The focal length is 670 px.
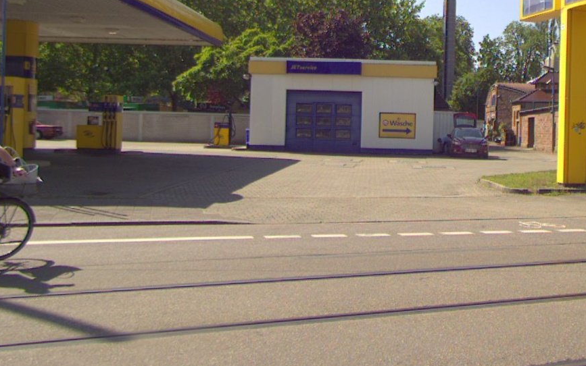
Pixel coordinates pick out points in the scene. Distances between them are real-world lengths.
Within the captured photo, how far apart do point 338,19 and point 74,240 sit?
39363mm

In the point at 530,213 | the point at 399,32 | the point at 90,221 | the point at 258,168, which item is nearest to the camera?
the point at 90,221

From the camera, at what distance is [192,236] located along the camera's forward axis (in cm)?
924

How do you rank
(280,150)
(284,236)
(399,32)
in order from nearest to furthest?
(284,236) → (280,150) → (399,32)

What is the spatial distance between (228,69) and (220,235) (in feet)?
116

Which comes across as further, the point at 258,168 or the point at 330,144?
the point at 330,144

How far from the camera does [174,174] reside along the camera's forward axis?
17508 millimetres

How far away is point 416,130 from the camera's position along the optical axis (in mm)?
32594

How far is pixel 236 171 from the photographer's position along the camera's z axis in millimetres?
18827

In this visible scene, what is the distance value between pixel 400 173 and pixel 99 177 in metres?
8.50

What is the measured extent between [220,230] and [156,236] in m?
1.08

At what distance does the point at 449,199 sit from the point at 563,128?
16.3ft

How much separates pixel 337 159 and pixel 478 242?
1651cm

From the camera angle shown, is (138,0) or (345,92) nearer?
(138,0)

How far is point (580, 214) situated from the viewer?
1206cm

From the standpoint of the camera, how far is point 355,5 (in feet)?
156

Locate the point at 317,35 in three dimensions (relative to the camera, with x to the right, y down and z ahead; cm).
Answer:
(172, -996, 4620)

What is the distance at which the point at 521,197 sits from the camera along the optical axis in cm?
1462

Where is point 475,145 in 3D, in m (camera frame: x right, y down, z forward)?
(8.67, -1.69, 30.81)

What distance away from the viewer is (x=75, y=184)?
15.2m

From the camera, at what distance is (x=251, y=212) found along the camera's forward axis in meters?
12.1

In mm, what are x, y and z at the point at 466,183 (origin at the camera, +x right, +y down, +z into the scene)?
(4601, 25, 17276)

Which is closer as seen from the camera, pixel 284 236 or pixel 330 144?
pixel 284 236
